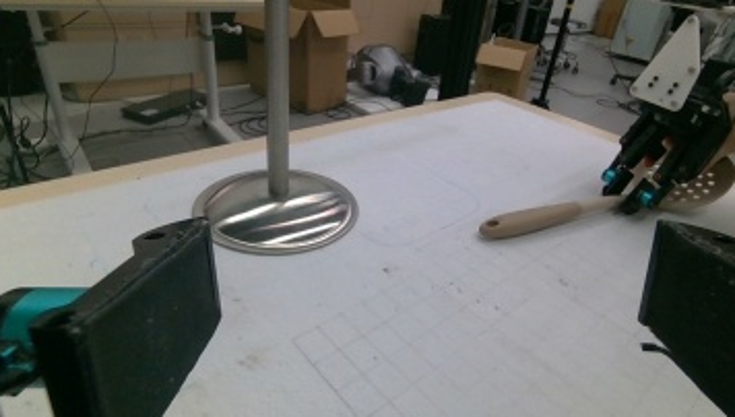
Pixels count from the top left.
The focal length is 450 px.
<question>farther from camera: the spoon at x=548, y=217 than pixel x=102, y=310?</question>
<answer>yes</answer>
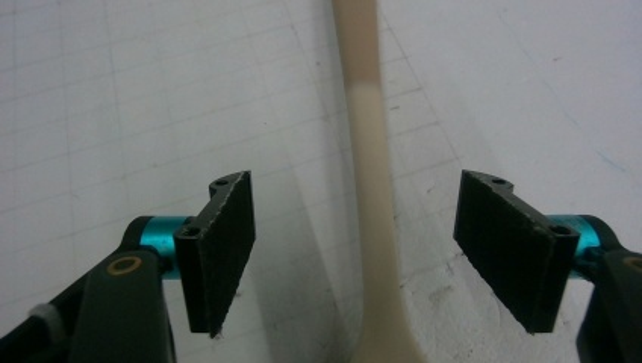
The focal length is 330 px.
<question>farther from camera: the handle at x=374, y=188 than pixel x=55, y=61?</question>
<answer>no</answer>
